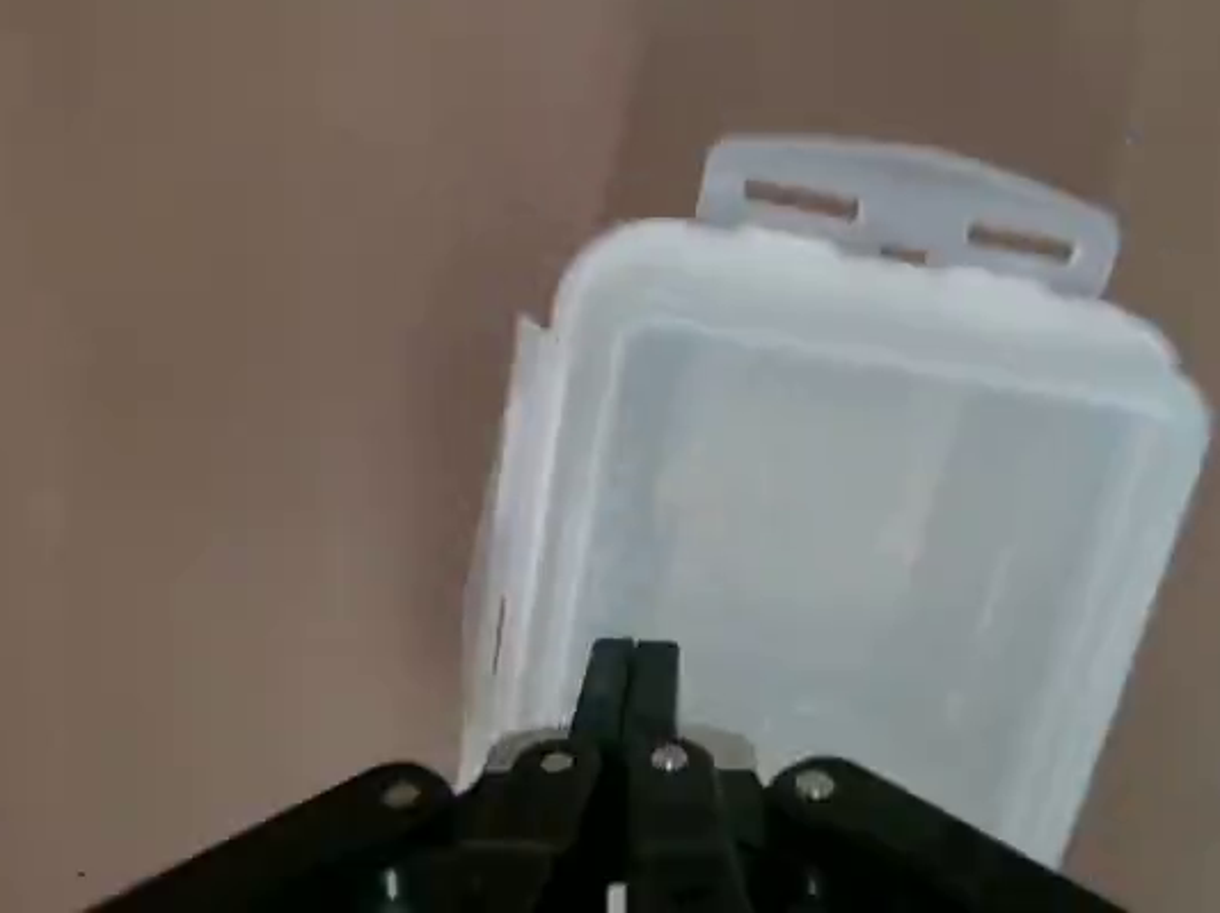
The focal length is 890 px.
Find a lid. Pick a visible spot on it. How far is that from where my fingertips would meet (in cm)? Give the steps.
Where the fingertips would meet: at (641, 678), depth ≈ 15.6 cm
Lid: at (882, 483), depth ≈ 31.9 cm
Forward = object depth − fingertip depth = 31.9 − 15.6 = 16.3 cm
Right of the fingertips ≈ 7.8 cm
Down from the fingertips ≈ -1.3 cm
Distance = √(forward² + right² + down²) = √(16.3² + 7.8² + (-1.3)²) = 18.1 cm
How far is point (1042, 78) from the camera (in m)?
0.297
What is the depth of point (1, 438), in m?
0.319
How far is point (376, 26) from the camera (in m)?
0.287
